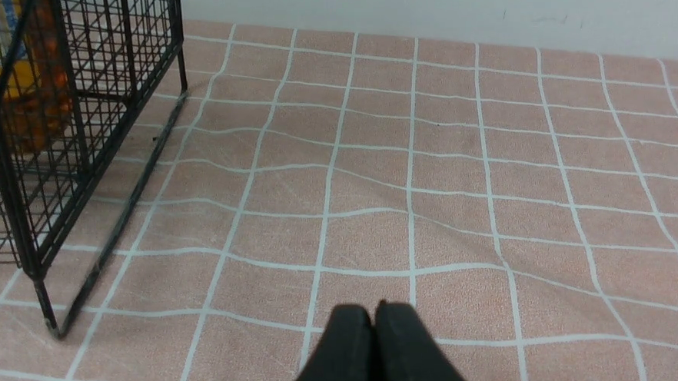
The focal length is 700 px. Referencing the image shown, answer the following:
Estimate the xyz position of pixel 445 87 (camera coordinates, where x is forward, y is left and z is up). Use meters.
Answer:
(0.523, -0.080, 0.078)

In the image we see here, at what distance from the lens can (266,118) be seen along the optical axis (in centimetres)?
47.5

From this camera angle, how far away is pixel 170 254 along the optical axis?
1.174 feet

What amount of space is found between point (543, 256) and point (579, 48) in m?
0.28

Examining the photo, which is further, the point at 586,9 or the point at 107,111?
the point at 586,9

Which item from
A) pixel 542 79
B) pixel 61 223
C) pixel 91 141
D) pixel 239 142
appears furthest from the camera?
pixel 542 79

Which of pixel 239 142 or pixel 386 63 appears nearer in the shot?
pixel 239 142

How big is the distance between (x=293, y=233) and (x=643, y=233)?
0.20 metres

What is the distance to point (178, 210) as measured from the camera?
38.7cm

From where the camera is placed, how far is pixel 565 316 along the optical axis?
33.4cm

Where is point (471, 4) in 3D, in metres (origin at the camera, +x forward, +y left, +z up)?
(0.570, -0.109, 0.153)

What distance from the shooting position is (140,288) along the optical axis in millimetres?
338

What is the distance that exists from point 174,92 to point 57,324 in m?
0.22

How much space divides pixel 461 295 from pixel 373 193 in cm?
9.2

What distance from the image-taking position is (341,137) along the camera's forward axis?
459 millimetres

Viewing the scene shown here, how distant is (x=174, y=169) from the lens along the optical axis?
0.42m

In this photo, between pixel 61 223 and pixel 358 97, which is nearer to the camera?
pixel 61 223

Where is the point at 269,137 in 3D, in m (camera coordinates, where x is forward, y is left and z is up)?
(0.455, 0.045, 0.034)

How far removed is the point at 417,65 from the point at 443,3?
2.54 inches

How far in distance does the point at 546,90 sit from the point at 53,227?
36.9cm

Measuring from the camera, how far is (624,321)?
13.15 inches

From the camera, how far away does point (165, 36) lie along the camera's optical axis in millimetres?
458

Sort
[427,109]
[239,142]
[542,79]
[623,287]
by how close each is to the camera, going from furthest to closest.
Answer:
1. [542,79]
2. [427,109]
3. [239,142]
4. [623,287]
